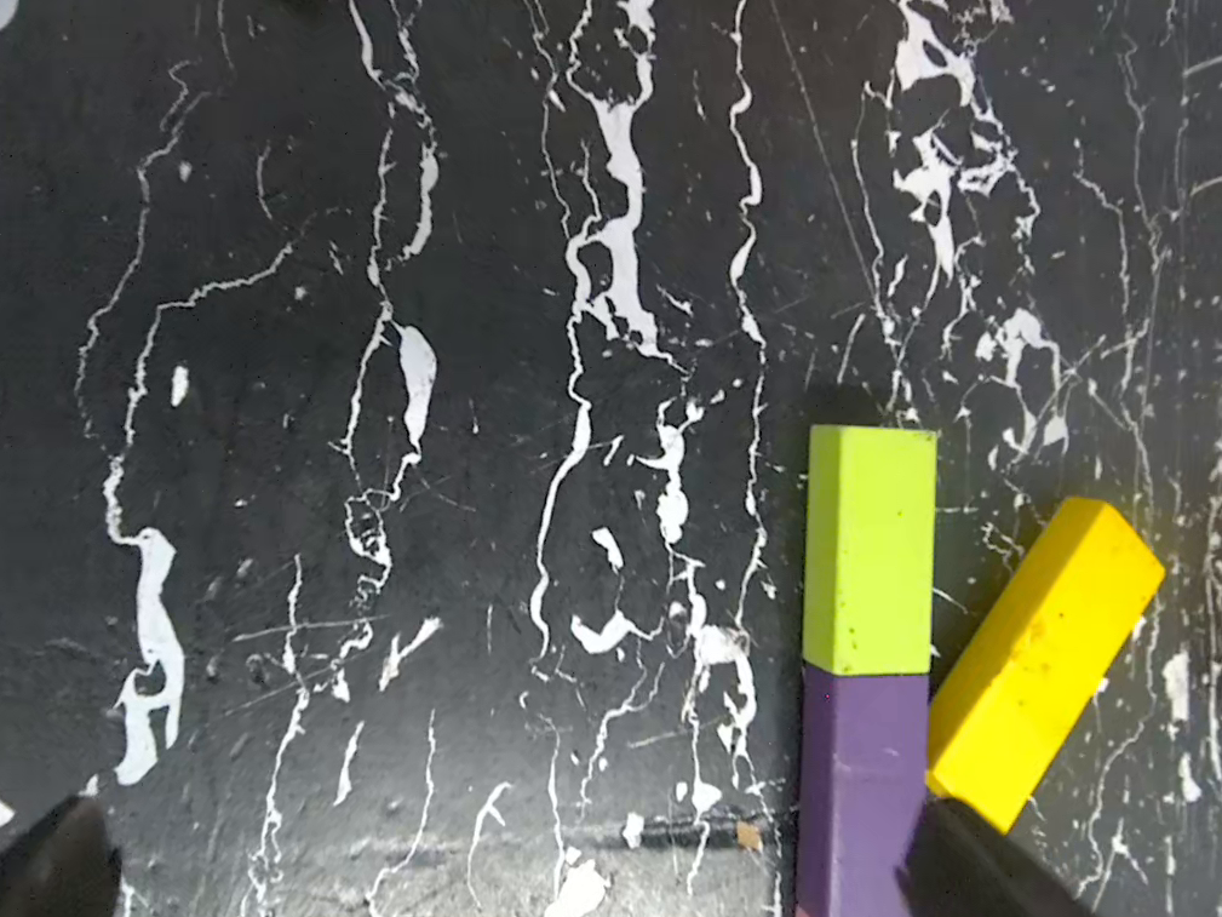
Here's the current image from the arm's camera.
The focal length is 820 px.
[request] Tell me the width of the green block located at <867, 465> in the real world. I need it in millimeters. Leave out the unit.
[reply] 33
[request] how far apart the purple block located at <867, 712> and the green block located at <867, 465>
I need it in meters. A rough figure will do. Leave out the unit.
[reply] 0.06
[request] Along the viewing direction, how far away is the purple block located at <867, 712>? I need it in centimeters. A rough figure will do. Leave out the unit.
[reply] 21
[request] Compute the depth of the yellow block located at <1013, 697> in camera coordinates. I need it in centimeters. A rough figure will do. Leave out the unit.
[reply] 22
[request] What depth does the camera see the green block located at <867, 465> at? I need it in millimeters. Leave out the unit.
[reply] 214
